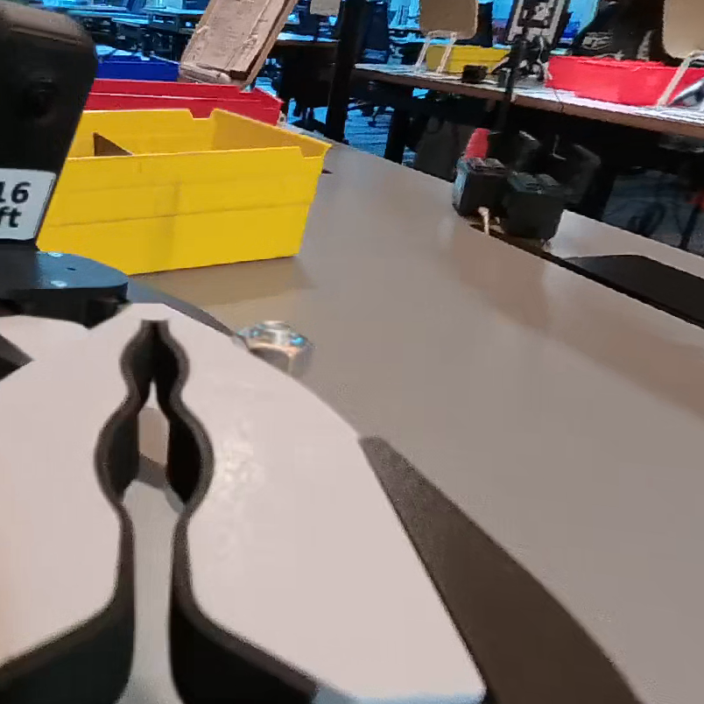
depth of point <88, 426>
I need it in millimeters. Around 91mm.
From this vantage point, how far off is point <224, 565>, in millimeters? Its depth is about 76mm.
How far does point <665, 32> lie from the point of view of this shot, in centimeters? Its depth is about 221.3cm.
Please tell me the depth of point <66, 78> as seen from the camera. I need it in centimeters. Around 21.8cm.
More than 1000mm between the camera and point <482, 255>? no
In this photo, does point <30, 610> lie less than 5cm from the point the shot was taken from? no
